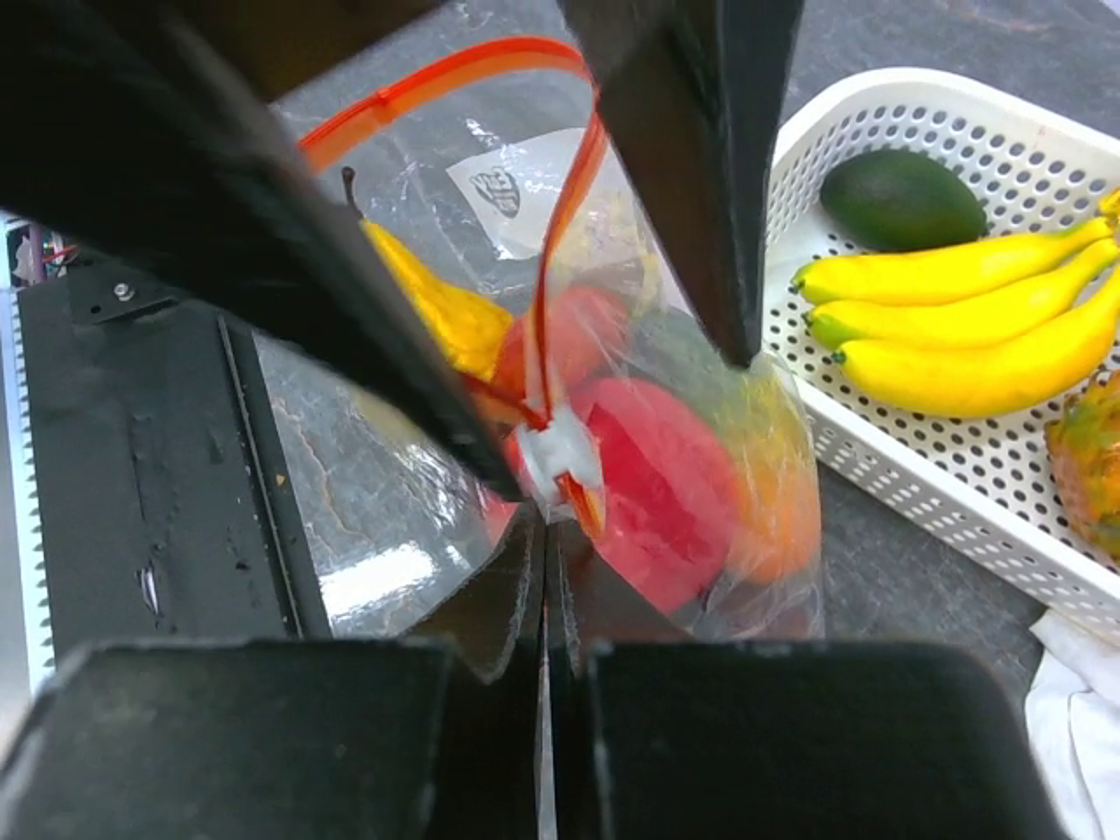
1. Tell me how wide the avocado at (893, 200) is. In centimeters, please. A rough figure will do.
About 6 centimeters.
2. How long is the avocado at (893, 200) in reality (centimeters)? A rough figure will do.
Estimated 9 centimeters.
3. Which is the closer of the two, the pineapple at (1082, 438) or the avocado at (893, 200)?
The pineapple is closer to the camera.
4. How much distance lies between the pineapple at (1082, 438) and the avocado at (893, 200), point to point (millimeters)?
167 millimeters
